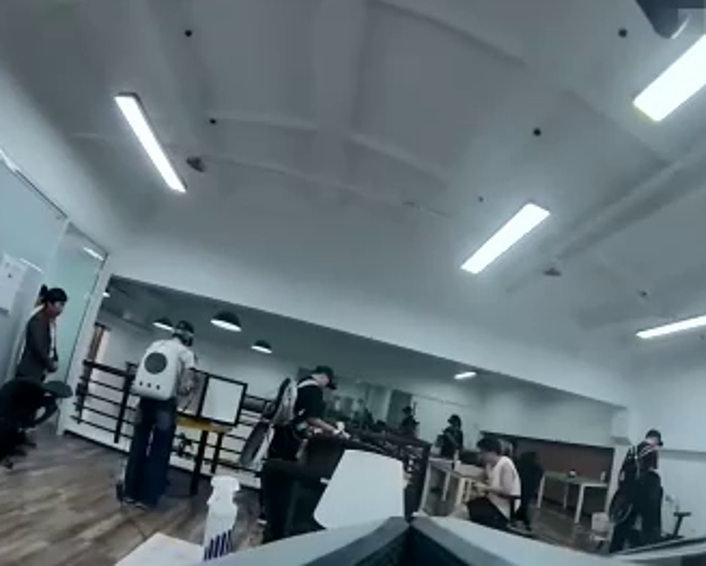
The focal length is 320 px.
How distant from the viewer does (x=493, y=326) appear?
415.7 centimetres

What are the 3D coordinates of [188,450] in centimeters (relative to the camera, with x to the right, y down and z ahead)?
(-222.2, 205.1, 373.5)

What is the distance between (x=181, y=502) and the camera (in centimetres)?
245.1

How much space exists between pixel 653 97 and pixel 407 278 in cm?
335.8

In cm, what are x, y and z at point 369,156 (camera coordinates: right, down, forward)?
(14.4, -133.7, 345.6)

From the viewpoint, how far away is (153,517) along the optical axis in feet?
6.565

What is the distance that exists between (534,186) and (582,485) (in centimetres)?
463.0

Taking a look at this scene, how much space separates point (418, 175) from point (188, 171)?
281.9 centimetres

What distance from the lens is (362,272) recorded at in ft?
13.997

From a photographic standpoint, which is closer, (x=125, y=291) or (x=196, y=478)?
(x=196, y=478)

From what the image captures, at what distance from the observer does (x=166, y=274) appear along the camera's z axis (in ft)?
13.258

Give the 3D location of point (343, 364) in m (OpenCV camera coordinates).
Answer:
(-0.190, 1.395, 5.522)

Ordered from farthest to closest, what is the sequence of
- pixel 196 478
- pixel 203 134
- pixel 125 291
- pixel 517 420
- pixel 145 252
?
pixel 125 291
pixel 517 420
pixel 145 252
pixel 203 134
pixel 196 478

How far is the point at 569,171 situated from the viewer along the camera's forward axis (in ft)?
8.494

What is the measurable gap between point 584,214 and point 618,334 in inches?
112.42

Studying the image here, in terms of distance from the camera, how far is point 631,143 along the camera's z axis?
2.045 m

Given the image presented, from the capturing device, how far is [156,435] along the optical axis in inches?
92.67

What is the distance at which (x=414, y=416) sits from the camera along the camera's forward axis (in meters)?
4.985

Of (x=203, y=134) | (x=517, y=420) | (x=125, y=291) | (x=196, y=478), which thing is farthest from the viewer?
(x=125, y=291)

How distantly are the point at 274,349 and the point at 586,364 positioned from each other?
17.397 feet

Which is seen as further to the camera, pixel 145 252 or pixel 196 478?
pixel 145 252

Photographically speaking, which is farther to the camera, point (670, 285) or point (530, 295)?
point (530, 295)

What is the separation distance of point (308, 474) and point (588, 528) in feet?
18.084
